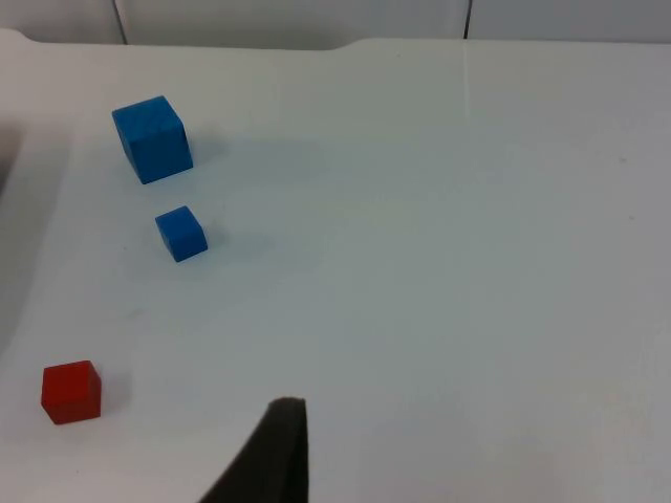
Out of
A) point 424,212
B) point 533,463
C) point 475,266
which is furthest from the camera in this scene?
point 424,212

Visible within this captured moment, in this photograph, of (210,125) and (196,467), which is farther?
(210,125)

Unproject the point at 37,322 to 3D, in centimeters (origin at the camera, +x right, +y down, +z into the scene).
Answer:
(-22.3, 4.0, 48.5)

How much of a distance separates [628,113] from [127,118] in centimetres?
48.0

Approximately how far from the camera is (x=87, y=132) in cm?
63.5

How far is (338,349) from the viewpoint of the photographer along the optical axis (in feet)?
1.523

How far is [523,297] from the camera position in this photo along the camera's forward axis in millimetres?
493

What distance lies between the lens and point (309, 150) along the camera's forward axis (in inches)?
24.12

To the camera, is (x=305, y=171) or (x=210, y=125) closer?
(x=305, y=171)

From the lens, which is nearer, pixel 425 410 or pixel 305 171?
pixel 425 410

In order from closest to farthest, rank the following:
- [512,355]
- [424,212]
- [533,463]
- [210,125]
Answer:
1. [533,463]
2. [512,355]
3. [424,212]
4. [210,125]

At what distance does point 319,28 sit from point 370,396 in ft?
1.581

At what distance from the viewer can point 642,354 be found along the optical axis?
458 millimetres

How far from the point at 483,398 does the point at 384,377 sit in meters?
0.069

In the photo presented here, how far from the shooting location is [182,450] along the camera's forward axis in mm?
416

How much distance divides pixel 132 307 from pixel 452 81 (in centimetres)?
41.1

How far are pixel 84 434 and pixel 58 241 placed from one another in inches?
7.37

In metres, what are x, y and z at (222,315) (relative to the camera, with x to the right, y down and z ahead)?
(-0.085, 0.035, 0.486)

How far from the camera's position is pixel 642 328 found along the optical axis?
1.551 ft

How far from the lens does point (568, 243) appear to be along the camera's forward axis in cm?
52.9

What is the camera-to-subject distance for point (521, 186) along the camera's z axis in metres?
0.576

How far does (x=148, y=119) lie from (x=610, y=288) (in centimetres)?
40.5

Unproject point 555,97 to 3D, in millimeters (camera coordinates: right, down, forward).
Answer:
(227, -176, 661)
